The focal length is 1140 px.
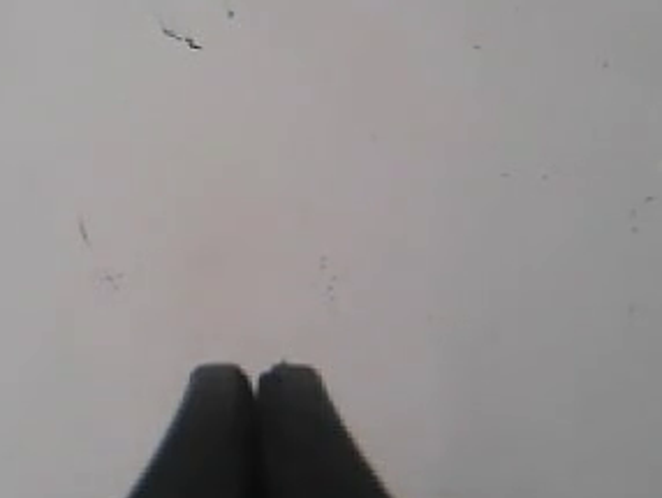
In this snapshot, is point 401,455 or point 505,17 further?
point 505,17

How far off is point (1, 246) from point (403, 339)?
9.7 centimetres

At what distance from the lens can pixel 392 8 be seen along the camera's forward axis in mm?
321

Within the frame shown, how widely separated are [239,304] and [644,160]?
0.108 meters

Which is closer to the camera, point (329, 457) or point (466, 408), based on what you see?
point (329, 457)

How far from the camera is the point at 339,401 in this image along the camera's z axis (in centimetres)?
24.5

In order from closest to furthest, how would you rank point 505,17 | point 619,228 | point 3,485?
point 3,485 → point 619,228 → point 505,17

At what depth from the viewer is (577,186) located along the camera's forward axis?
0.283m

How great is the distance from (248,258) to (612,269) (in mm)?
83

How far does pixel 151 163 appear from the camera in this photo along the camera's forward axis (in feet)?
0.931

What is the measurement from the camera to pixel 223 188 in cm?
27.9

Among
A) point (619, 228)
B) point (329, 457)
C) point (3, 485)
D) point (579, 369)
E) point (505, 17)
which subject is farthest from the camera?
point (505, 17)

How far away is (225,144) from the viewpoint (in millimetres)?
288

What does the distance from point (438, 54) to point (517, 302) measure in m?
0.081

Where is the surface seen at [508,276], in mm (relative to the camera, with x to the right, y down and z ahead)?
(40, 6, 266)

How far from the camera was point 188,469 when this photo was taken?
9.5 centimetres

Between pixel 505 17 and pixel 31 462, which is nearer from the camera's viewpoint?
pixel 31 462

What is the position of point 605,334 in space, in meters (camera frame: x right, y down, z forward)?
(0.059, 0.018, 0.258)

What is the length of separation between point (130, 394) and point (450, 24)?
0.464 ft

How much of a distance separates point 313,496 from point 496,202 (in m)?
0.196

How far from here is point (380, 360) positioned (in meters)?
0.252

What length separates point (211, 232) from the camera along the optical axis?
0.271m

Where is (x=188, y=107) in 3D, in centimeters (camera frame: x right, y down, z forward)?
(-3.7, -3.7, 29.6)
